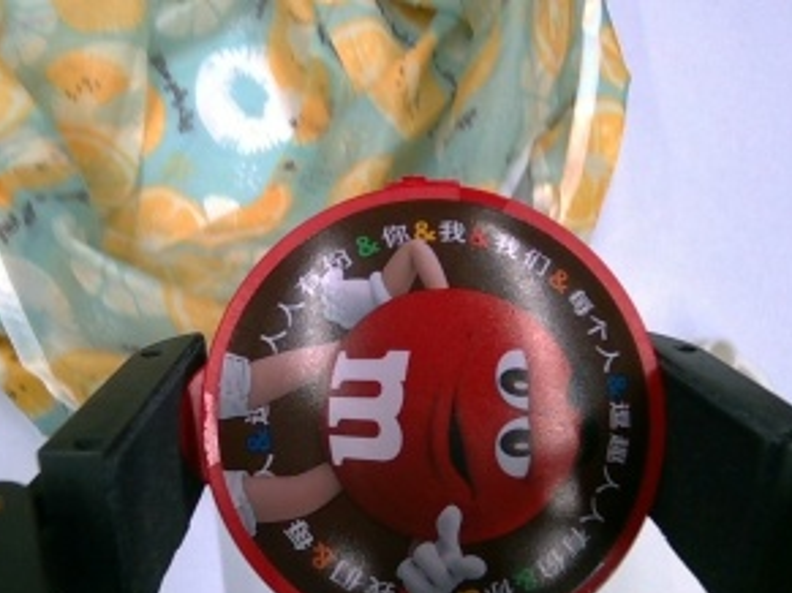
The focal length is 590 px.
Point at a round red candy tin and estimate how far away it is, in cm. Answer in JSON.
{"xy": [431, 395], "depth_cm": 7.9}
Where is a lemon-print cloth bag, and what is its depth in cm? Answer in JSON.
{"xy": [126, 131], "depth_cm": 22.8}
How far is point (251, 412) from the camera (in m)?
0.079
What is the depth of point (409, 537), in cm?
8.0
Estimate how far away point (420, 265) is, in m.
0.079
